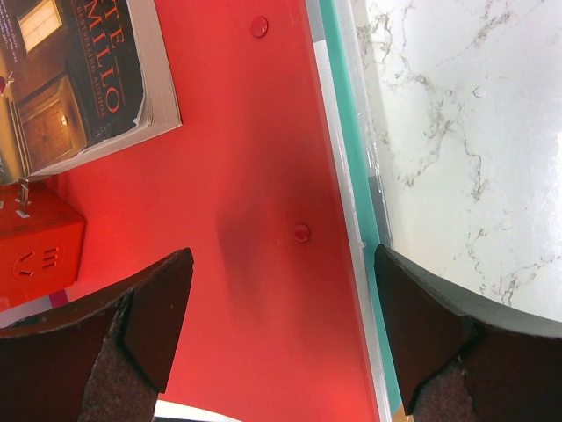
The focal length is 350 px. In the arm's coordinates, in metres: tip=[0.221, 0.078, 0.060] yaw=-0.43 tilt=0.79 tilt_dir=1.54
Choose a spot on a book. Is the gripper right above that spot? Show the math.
Book: pixel (86, 83)
Going straight down, the gripper lands at: (288, 250)
Offset right in the image: about -0.112 m
Offset up in the image: about 0.081 m
Image right, in the arm's axes = (cos(yaw), sin(yaw)) = (cos(-0.43), sin(-0.43)) = (0.909, -0.417)
Image up, in the arm's axes = (-sin(yaw), cos(yaw)) = (0.417, 0.909)
Move = offset right * image right + offset up * image up = -0.112 * (0.909, -0.417) + 0.081 * (0.417, 0.909) = (-0.068, 0.120) m
New position = tip + move = (0.221, 0.078) + (-0.068, 0.120) = (0.153, 0.198) m
Distance to move = sqrt((-0.068)^2 + 0.120^2) = 0.138 m
Lined up (within 0.02 m)? 0.138 >= 0.02, so no
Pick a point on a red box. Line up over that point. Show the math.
Red box: pixel (39, 243)
Going straight down, the gripper lands at: (288, 250)
Offset right in the image: about -0.168 m
Offset up in the image: about -0.012 m, after correcting for the viewing angle (in raw pixels, the point is above the landing spot)
Image right, in the arm's axes = (cos(yaw), sin(yaw)) = (cos(-0.43), sin(-0.43)) = (0.909, -0.417)
Image up, in the arm's axes = (-sin(yaw), cos(yaw)) = (0.417, 0.909)
Move = offset right * image right + offset up * image up = -0.168 * (0.909, -0.417) + (-0.012) * (0.417, 0.909) = (-0.158, 0.059) m
New position = tip + move = (0.221, 0.078) + (-0.158, 0.059) = (0.063, 0.137) m
Distance to move = sqrt((-0.158)^2 + 0.059^2) = 0.169 m
Lined up before the move (within 0.02 m)? 0.169 >= 0.02, so no
